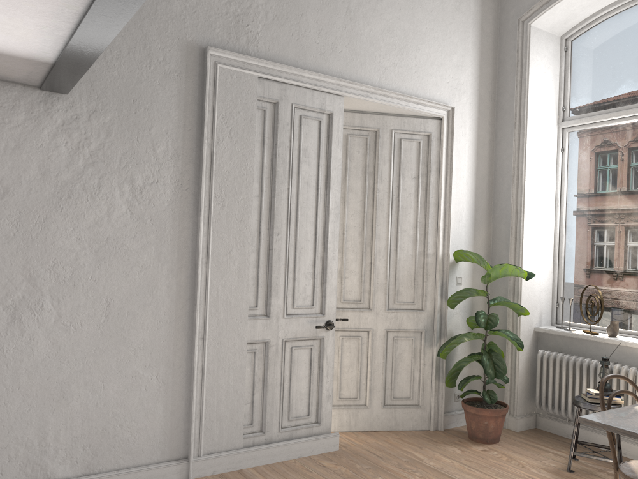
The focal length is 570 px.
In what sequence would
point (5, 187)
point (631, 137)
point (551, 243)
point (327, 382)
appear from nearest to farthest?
point (5, 187), point (327, 382), point (631, 137), point (551, 243)

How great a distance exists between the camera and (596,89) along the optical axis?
5.19m

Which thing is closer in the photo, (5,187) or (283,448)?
(5,187)

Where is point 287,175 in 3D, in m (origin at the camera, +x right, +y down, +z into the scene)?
(-0.24, -0.48, 4.25)

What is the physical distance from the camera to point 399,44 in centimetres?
483

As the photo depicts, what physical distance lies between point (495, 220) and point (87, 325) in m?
3.77

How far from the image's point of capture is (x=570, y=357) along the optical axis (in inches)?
193

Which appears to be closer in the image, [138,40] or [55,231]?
[55,231]

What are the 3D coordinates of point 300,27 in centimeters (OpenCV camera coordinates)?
(-14, -161, 429)

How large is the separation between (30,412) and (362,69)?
134 inches

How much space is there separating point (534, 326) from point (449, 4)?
307cm

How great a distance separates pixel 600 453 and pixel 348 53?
143 inches

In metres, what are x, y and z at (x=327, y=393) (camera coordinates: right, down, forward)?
(0.07, 1.22, 4.47)

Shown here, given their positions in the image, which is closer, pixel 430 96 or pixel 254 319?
pixel 254 319

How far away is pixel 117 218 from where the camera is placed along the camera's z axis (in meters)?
3.56

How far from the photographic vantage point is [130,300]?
3607 millimetres

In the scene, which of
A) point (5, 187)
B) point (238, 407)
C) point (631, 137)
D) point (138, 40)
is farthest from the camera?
point (631, 137)

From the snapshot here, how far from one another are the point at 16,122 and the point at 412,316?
3.42 metres

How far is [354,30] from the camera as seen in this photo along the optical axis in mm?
4573

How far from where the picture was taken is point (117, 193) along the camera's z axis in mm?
3561

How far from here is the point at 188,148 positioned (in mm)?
3813

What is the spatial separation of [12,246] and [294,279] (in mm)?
1919

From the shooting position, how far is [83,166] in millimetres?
3454
